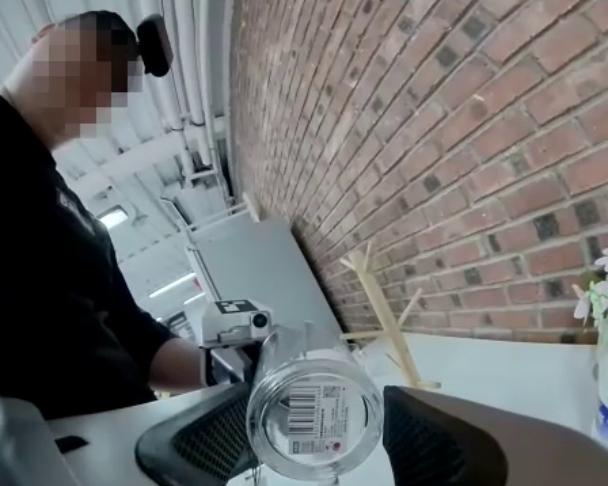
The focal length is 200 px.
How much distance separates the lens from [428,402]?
0.174 feet

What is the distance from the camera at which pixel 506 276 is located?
309mm

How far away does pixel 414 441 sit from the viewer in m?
0.048

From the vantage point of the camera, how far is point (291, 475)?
58 mm

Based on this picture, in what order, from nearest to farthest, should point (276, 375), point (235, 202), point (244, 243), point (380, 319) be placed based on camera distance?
point (276, 375), point (380, 319), point (244, 243), point (235, 202)

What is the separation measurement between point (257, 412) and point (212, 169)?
232.0 cm

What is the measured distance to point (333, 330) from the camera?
103.0cm

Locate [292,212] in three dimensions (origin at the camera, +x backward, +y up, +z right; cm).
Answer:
(-122.2, 18.0, -6.8)

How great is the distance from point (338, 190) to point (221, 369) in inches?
27.52

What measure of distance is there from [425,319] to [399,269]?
0.186 m

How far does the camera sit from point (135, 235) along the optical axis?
2724 millimetres

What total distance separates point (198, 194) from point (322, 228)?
6.470 ft

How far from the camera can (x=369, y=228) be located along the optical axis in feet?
2.214

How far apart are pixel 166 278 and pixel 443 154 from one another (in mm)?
4973

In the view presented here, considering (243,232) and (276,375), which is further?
(243,232)

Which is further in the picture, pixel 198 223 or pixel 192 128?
pixel 198 223

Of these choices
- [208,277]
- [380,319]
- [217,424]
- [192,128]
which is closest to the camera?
[217,424]

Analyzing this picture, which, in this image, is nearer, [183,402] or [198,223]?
[183,402]

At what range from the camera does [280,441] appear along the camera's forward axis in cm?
6.5

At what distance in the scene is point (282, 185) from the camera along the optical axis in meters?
1.182

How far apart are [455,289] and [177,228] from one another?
149.22 inches

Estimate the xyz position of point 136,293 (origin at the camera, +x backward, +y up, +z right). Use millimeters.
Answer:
(-3694, -926, -3638)

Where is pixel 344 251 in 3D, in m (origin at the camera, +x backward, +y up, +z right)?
(-0.876, -0.036, 0.172)
